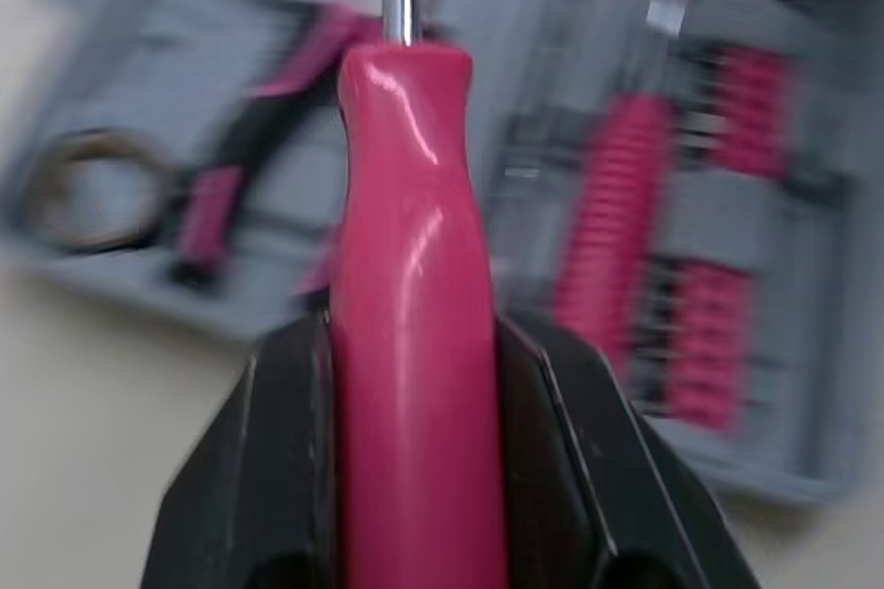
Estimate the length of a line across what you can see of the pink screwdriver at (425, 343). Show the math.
True size ≈ 1.9 cm
Opposite edges: (332, 346), (495, 341)
Size in pixels = √((495 − 332)² + (346 − 341)²) = 163 px
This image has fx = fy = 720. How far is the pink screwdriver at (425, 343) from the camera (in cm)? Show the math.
Depth = focal length × true size / size in pixels = 720 × 1.9 / 163 = 8.4 cm
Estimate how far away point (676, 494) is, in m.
0.061
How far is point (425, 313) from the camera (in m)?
0.081
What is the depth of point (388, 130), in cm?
9.5
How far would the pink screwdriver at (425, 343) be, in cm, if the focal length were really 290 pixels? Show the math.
Depth = focal length × true size / size in pixels = 290 × 1.9 / 163 = 3.4 cm
